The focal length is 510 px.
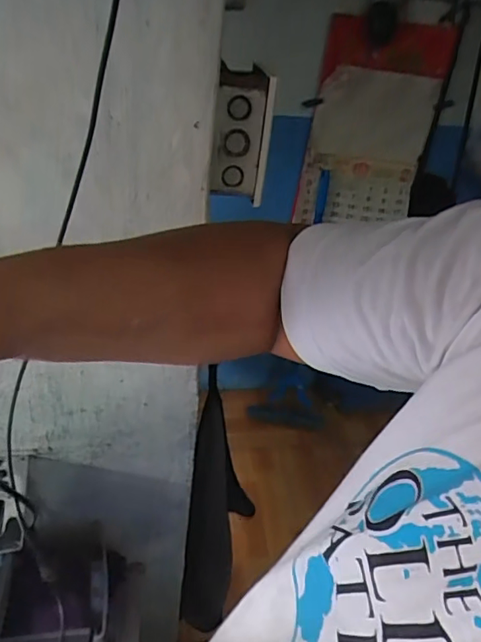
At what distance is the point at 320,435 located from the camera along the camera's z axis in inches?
72.11

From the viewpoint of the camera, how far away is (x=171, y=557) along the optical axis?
29.98 inches

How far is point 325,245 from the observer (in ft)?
1.058

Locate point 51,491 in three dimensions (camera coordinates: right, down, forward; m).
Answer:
(-0.234, 0.211, 0.637)

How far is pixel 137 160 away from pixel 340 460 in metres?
1.572

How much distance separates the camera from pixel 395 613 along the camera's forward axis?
0.228 meters

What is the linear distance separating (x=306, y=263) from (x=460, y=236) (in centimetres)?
9.0

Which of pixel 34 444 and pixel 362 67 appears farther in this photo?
pixel 362 67

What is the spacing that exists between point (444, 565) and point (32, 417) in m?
0.467

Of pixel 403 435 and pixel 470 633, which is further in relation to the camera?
pixel 403 435

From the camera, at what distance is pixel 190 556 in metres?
0.861

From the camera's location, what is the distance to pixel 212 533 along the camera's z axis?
33.71 inches

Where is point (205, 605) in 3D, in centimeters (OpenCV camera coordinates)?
(-6.2, 49.9, 90.1)

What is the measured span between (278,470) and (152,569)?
3.342 ft

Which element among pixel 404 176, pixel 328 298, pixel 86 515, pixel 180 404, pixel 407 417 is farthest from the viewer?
pixel 404 176

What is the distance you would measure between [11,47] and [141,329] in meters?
0.237

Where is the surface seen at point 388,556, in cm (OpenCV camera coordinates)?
(7.0, 11.0, 24.1)

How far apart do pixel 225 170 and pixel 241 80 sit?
7.7 centimetres

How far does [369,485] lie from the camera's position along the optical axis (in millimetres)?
301

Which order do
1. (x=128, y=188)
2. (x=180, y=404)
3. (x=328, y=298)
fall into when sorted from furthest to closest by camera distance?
(x=180, y=404) > (x=128, y=188) > (x=328, y=298)

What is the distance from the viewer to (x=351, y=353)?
32.0 cm

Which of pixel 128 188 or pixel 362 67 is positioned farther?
pixel 362 67

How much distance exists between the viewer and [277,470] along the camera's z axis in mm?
1740
